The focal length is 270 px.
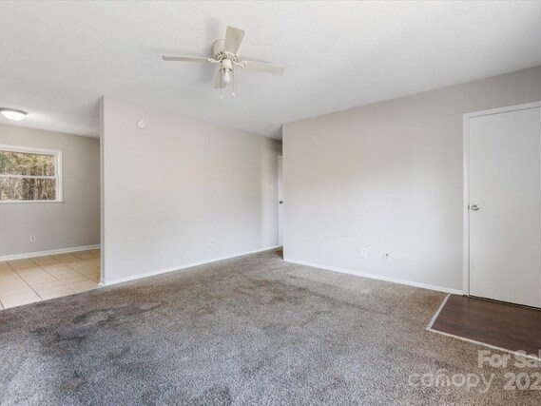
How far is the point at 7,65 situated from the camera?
2.68 metres

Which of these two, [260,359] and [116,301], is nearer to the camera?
[260,359]

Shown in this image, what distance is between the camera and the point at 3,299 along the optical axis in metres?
3.11

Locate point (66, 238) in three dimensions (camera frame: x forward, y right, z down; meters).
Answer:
(5.80, -4.36, 0.75)

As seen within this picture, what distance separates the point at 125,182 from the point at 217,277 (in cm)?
184

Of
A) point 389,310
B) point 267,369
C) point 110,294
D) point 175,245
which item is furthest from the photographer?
point 175,245

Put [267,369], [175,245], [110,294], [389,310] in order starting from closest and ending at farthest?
[267,369], [389,310], [110,294], [175,245]

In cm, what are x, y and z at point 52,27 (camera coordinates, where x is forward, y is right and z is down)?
(209, -168, -135)

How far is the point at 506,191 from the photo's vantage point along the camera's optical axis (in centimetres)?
287

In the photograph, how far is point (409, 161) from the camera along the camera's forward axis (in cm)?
351

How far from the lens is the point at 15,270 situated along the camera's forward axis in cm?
436

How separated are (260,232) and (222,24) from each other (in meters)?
4.18

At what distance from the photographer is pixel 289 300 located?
118 inches

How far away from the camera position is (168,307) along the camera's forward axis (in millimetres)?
2832

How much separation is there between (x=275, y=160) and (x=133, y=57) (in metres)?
3.82

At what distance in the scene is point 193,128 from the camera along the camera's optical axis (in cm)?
457

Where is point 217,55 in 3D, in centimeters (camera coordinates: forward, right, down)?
(225, -44, -122)

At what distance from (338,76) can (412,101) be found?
1201mm

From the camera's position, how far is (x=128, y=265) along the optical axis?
12.4 ft

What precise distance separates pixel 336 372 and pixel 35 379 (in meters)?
1.90

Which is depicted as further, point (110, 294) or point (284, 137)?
point (284, 137)

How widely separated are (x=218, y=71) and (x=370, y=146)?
2.29m
